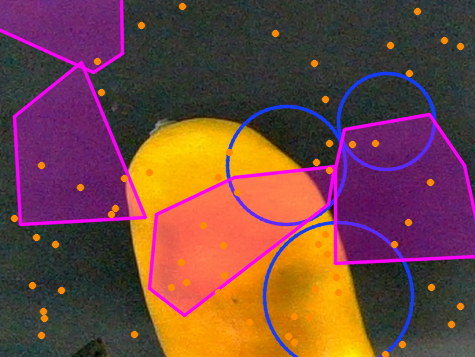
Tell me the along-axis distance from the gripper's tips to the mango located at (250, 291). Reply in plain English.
About 4.5 cm along the axis.
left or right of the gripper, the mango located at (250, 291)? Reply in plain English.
I'm going with left.
